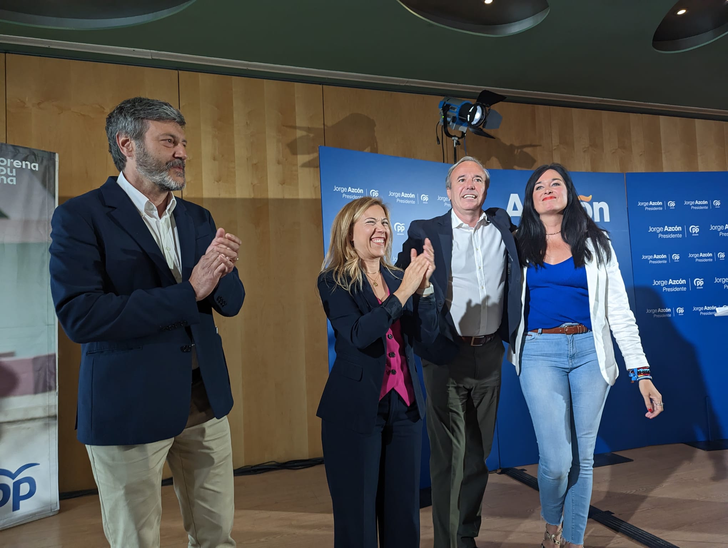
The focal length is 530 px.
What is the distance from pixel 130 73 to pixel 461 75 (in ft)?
8.89

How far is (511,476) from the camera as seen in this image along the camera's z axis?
3.73m

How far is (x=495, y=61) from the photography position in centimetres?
437

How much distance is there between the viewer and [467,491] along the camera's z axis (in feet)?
8.14

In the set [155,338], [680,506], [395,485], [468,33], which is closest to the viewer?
[155,338]

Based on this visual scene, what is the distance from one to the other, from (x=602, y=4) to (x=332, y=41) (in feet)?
6.16

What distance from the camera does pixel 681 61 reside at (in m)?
4.48

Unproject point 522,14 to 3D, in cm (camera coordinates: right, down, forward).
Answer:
(111, -181, 367)

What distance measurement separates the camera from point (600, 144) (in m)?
5.33

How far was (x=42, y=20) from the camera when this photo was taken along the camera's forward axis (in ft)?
11.1

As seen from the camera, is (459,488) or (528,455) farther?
(528,455)

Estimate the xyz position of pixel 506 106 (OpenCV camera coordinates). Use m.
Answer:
(1.38, -1.61, 5.09)

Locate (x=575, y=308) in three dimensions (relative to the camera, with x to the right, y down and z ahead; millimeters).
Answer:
(914, 150, 2275)

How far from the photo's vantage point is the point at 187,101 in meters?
4.15

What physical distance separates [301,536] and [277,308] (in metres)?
1.89

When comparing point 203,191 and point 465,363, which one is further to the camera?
point 203,191

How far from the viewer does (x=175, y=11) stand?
3.36 metres

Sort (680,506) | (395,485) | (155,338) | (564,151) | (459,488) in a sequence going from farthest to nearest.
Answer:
(564,151)
(680,506)
(459,488)
(395,485)
(155,338)

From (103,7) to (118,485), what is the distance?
3202 millimetres

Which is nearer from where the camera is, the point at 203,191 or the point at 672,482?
the point at 672,482

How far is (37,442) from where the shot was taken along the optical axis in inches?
128

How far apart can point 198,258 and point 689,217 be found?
164 inches

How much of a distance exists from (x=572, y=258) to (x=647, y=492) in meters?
1.98
